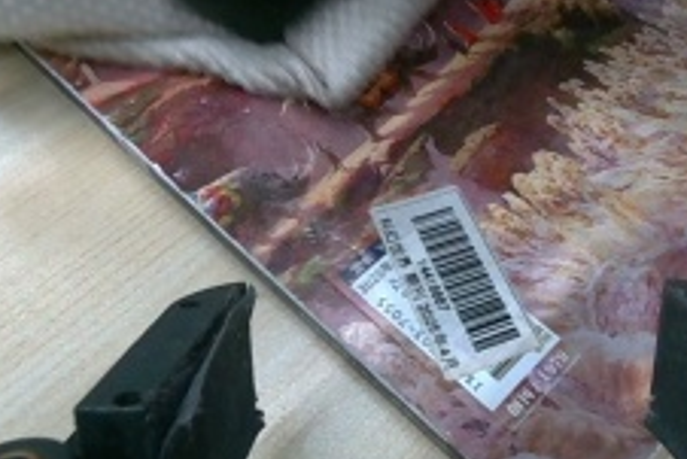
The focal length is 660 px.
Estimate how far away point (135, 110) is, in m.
0.150
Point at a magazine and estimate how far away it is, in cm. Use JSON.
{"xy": [621, 129], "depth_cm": 14.9}
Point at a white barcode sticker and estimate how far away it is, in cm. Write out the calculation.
Position in the image: (469, 314)
Opposite edges: (410, 301), (494, 258)
Span in the image = sqrt((494 - 410)^2 + (301 - 258)^2) = 94 px
Real span: about 1.9 cm
Distance = focal length * real span / span in the image = 660 * 1.9 / 94 = 13.3 cm
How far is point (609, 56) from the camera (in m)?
0.160
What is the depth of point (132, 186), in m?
0.146
